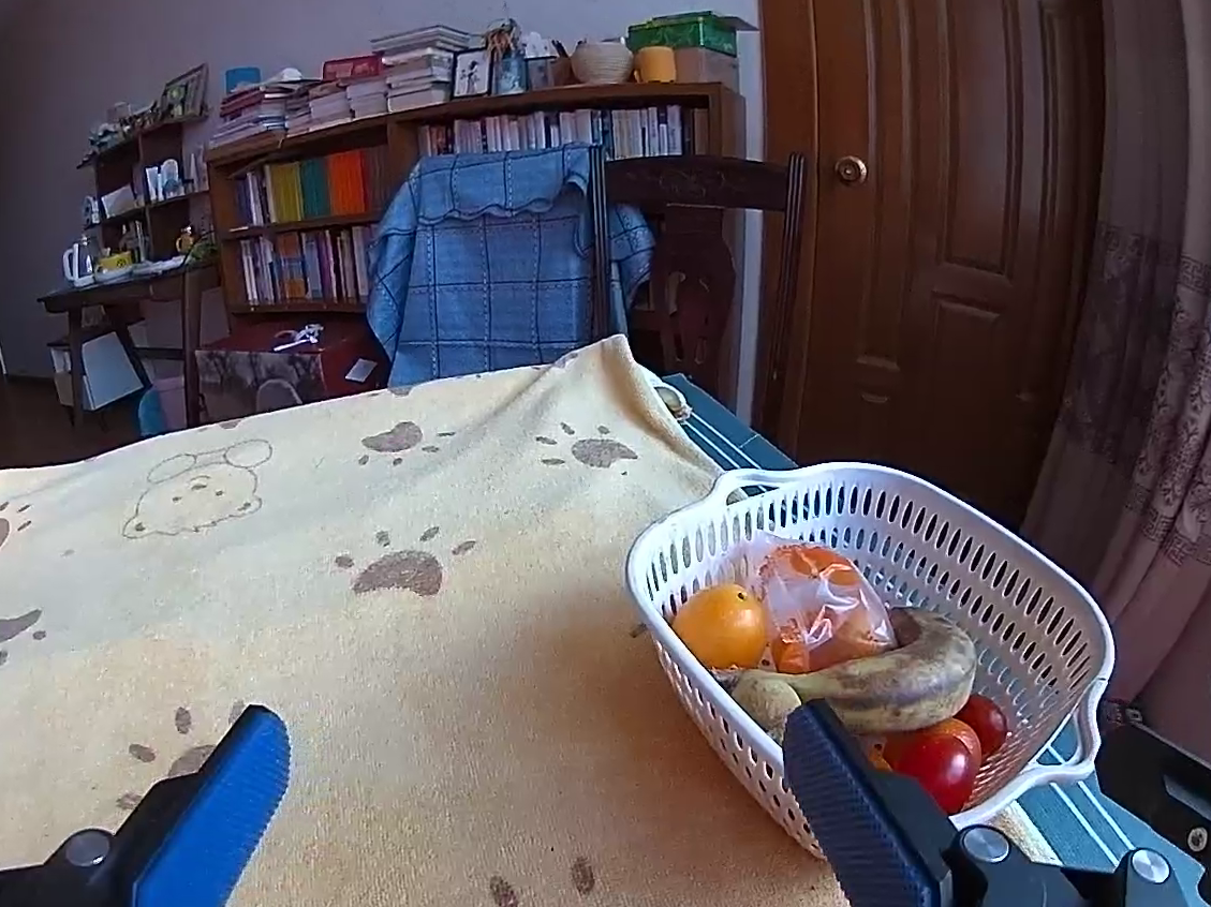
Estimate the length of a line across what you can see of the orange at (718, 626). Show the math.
Actual size ≈ 3.1 cm
Opposite edges: (716, 585), (721, 671)
Size in the image = sqrt((721 - 716)^2 + (671 - 585)^2) = 86 px
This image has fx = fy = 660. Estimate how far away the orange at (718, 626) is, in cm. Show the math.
Depth = focal length * actual size / size in the image = 660 * 3.1 / 86 = 23.8 cm
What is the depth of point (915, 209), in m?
1.159
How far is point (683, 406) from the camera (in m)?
0.497
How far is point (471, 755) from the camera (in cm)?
24.3
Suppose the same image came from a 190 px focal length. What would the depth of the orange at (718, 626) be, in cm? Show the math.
Depth = focal length * actual size / size in the image = 190 * 3.1 / 86 = 6.8 cm
